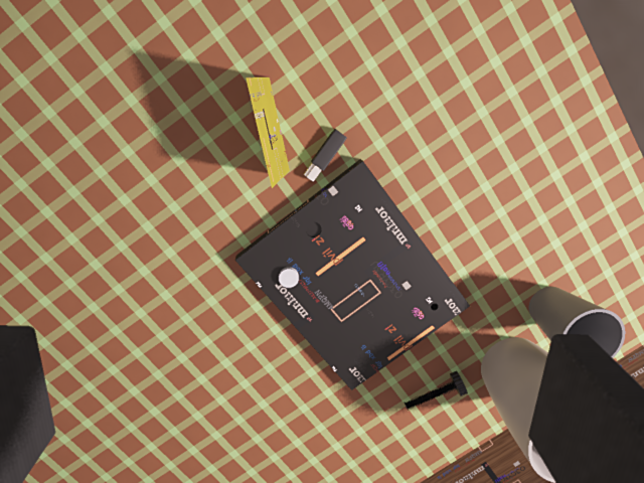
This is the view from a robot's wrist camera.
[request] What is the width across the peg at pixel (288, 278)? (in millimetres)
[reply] 21 millimeters.
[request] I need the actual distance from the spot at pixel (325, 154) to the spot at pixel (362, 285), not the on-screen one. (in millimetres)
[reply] 149 millimeters.
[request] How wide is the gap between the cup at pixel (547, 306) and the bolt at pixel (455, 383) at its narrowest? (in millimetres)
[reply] 108 millimeters.
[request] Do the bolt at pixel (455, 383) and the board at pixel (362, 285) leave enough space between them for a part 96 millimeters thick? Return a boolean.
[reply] False
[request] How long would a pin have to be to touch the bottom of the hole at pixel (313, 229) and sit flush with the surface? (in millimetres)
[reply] 3 millimeters.
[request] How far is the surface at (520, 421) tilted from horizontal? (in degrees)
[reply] 89 degrees.
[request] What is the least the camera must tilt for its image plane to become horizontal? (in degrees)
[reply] 17 degrees.
